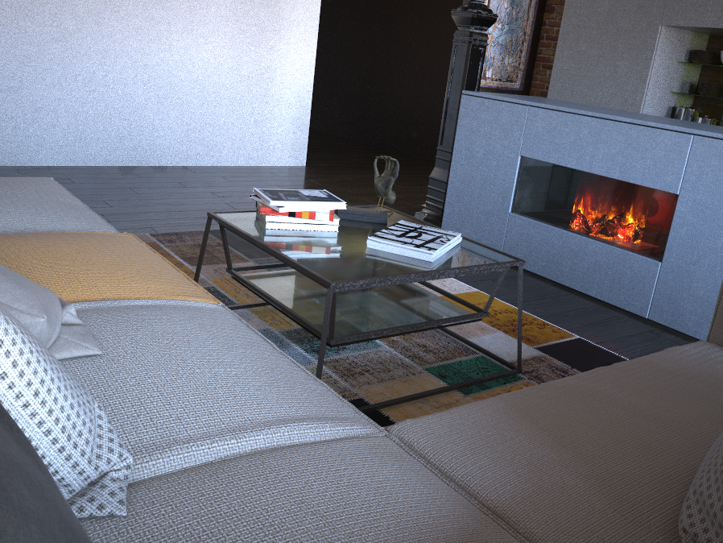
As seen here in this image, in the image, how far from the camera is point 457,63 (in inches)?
165

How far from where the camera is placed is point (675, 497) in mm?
1105

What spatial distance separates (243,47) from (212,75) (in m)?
0.33

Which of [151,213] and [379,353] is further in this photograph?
[151,213]

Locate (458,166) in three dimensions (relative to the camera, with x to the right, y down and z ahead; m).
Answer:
(0.54, -0.59, 3.99)

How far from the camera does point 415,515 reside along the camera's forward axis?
988mm

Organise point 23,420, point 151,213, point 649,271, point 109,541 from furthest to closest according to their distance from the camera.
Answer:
point 151,213
point 649,271
point 109,541
point 23,420

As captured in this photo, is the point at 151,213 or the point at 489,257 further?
the point at 151,213

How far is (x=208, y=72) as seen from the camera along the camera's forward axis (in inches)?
207

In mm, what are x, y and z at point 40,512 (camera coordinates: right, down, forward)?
(-266, 200, 592)

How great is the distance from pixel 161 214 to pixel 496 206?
1823 millimetres

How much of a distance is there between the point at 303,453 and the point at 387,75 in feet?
22.0

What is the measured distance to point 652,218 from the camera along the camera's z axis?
3099mm

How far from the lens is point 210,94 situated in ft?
17.4

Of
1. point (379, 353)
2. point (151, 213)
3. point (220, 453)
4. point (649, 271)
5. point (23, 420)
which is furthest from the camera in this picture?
point (151, 213)

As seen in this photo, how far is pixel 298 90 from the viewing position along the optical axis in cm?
574

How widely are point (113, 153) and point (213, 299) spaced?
143 inches

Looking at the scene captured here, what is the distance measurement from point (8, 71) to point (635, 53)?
4.51 m

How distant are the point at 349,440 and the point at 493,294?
1.25m

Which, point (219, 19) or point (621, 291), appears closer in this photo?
point (621, 291)

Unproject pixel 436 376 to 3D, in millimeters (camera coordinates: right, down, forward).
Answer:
(246, 343, 2333)

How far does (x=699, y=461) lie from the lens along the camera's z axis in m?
1.21

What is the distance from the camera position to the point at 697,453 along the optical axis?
1.23 meters
